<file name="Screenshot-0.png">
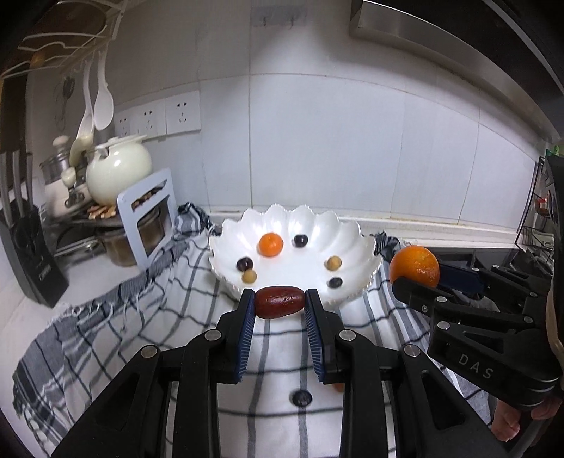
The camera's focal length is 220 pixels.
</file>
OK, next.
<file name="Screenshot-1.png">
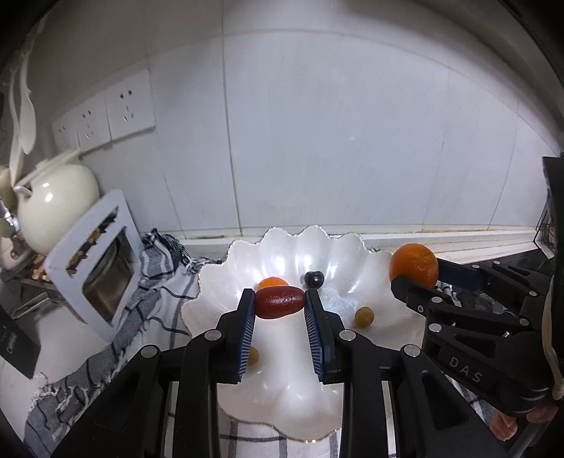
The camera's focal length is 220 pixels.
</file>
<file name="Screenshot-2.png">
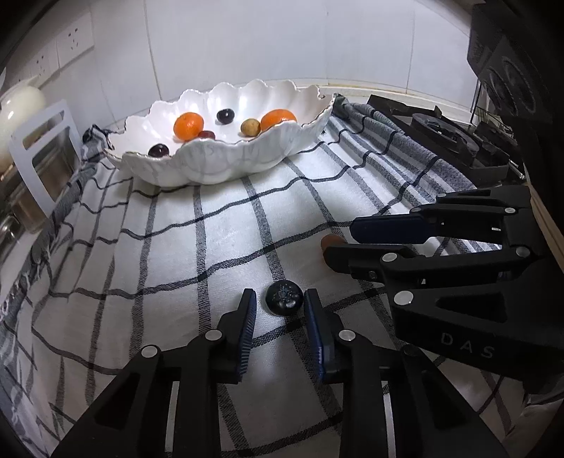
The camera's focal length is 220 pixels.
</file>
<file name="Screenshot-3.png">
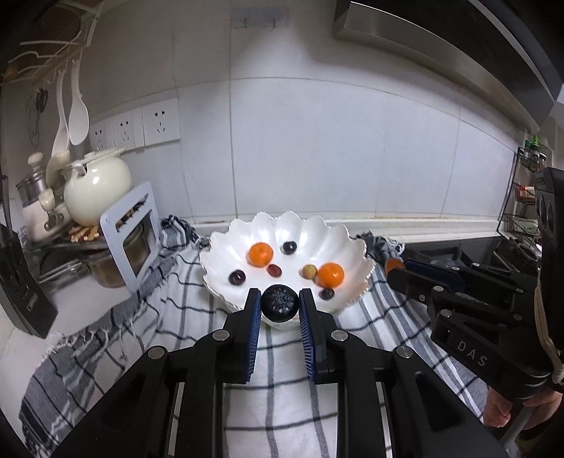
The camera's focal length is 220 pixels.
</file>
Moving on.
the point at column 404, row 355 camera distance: 6.0 centimeters.
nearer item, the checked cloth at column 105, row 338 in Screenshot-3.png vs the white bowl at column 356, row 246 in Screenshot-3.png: The checked cloth.
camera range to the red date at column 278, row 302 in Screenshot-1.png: 11.3 centimeters.
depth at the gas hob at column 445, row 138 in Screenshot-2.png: 19.7 centimeters.
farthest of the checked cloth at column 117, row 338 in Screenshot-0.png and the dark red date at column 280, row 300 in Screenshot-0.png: The checked cloth.
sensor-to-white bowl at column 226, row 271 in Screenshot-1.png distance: 27.8 centimeters.
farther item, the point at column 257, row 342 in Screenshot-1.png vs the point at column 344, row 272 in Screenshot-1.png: The point at column 344, row 272 in Screenshot-1.png.
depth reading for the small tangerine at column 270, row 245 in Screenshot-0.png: 39.9 centimeters.
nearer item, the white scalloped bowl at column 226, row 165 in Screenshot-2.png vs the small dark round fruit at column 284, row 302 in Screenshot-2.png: The small dark round fruit.
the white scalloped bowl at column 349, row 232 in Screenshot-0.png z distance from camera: 41.4 centimeters.
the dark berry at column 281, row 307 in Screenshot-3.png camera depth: 11.3 centimeters.
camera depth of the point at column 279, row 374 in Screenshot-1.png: 21.0 centimeters.
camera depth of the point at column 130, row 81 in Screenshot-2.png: 24.0 centimeters.
